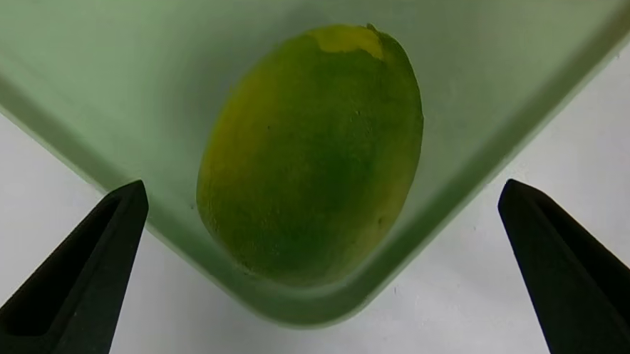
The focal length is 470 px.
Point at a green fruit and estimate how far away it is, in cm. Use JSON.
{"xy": [314, 155], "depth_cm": 11.8}
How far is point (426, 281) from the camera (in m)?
0.20
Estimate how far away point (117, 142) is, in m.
0.19
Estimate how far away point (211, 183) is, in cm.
13.4
